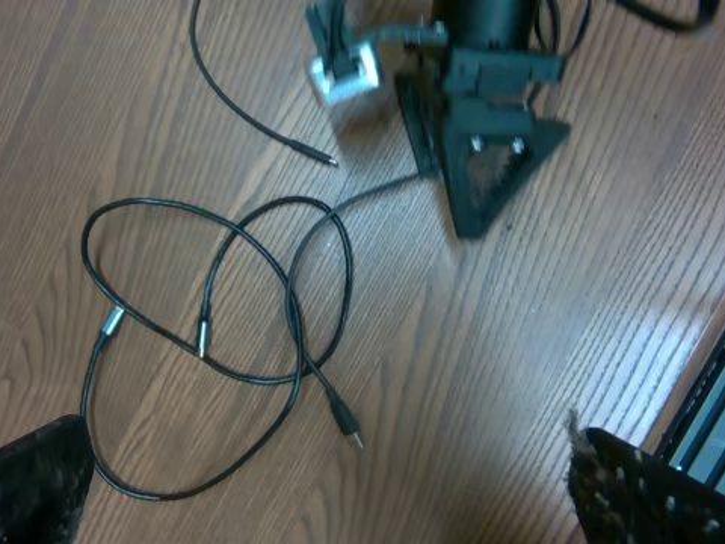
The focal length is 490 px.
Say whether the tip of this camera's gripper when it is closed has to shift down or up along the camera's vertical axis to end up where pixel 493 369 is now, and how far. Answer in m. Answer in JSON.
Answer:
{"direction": "down", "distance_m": 0.040}

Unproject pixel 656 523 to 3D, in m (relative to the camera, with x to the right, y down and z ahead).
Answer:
(0.043, 0.037, 0.073)

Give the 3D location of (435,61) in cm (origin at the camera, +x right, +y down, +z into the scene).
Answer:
(3.8, -11.0, 25.9)

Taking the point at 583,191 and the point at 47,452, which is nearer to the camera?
the point at 47,452

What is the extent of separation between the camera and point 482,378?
1.243 feet

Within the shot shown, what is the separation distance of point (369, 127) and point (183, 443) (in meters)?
0.298

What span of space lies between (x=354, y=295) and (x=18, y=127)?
327 millimetres

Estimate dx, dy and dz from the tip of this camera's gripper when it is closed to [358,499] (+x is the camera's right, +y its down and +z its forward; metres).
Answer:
(0.002, 0.146, 0.293)

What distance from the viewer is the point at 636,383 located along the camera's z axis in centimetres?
37.0

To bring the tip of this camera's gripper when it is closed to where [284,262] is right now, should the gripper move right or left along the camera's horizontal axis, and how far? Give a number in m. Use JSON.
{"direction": "left", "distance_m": 0.057}

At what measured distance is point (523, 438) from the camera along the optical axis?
1.237 ft

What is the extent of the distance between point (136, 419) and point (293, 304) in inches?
6.63

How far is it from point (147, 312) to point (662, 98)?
1.412 ft

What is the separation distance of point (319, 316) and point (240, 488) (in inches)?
6.18

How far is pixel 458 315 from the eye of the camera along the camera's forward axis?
380 millimetres

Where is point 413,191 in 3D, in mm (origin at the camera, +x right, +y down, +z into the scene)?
(38, -62, 381)

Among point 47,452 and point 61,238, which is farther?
point 61,238

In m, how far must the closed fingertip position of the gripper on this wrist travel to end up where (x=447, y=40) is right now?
0.234

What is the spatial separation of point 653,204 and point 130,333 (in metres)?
0.421

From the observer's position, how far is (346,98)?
38.5cm

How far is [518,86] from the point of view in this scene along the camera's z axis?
0.254m

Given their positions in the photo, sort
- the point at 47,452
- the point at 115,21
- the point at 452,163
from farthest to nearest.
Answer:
the point at 115,21
the point at 452,163
the point at 47,452

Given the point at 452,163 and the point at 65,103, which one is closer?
the point at 452,163

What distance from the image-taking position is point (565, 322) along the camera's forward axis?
0.373 m

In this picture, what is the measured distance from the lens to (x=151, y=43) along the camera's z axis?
399 millimetres

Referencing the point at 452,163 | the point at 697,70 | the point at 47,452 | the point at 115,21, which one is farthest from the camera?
the point at 115,21

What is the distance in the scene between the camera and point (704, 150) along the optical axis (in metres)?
0.364
